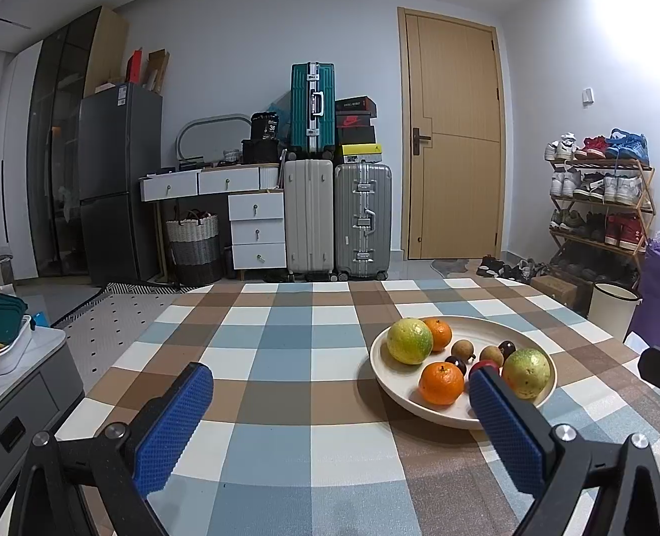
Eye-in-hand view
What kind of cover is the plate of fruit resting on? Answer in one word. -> Tablecloth
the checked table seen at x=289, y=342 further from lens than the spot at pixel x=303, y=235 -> No.
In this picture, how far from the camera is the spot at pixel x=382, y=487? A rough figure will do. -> 0.20 m.
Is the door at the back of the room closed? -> Yes, it's closed.
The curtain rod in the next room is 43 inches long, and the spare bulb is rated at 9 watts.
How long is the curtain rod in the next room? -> 43 inches
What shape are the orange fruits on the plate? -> The orange fruits are round.
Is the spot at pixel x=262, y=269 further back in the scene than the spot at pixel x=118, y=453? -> Yes.
